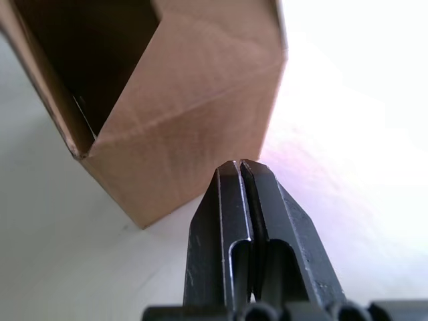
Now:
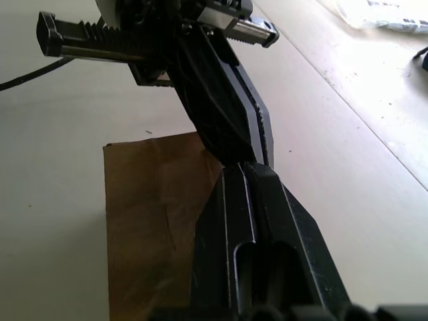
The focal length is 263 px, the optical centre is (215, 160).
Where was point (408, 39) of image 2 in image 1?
out of view
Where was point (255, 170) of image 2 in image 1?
on the gripper
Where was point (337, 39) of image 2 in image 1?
out of view
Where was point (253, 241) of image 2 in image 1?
on the gripper
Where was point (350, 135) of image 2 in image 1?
out of view
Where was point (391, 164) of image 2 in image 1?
out of view
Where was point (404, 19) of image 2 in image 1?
out of view
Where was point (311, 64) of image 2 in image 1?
out of view
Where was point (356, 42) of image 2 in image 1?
out of view
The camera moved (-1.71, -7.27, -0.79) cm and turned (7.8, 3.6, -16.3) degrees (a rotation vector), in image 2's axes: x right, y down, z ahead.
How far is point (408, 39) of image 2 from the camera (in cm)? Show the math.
In image 1: out of view, so can't triangulate
Depth by eye ≈ 39.7 cm
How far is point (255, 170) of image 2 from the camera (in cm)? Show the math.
In image 1: it moves with the camera, so can't triangulate
Depth by eye ≈ 8.2 cm
